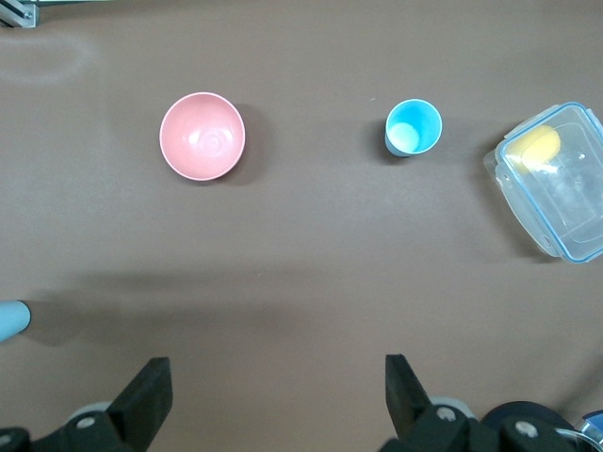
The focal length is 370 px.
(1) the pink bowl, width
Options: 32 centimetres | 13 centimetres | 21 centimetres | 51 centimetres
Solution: 13 centimetres
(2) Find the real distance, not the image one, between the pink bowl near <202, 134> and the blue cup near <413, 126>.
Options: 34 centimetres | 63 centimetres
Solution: 34 centimetres
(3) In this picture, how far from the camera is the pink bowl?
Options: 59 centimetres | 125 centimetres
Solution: 59 centimetres
